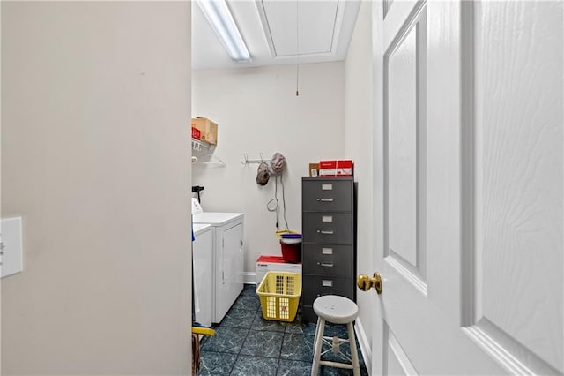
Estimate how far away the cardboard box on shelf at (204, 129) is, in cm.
289.3
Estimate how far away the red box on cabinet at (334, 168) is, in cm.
235.7
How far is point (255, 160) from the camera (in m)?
3.211
